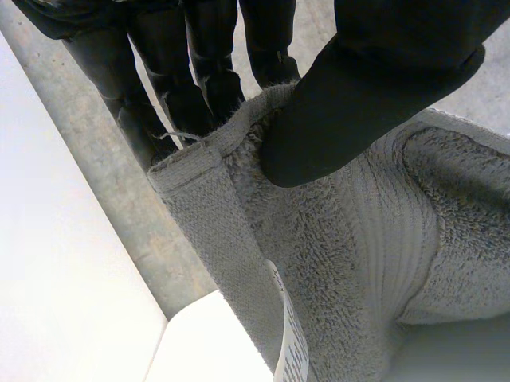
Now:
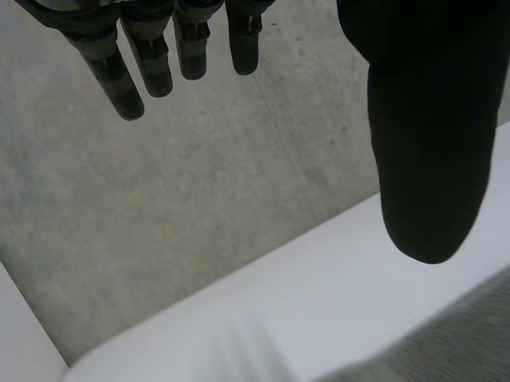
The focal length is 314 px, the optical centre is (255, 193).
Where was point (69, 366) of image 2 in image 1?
[168, 319]
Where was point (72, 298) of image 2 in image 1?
[167, 260]
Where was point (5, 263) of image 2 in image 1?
[114, 227]
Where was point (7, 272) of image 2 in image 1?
[117, 234]
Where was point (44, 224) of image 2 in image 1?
[143, 194]
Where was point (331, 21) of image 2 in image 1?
out of view
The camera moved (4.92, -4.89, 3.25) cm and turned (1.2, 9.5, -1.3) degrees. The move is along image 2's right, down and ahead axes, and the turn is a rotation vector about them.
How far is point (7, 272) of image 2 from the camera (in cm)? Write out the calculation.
In image 1: (117, 234)
Lens distortion: small
Corrected for the turn = (117, 234) rotated by (-1.2, -9.5, 1.3) degrees = (48, 241)
Parallax in x = 48 - 7 = 41 px
Pixels from centre = 48 - 255 = -207 px
Depth = (focal length · move right - pixels from centre · move ahead) / parallax = (314 · 4.92 - (-207) · 3.25) / 41 = (1544.88 - (-672.75)) / 41 = 2217.63 / 41 = 54.1 cm
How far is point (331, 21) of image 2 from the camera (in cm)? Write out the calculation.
In image 1: out of view, so can't triangulate
Depth by eye ≈ 66.5 cm
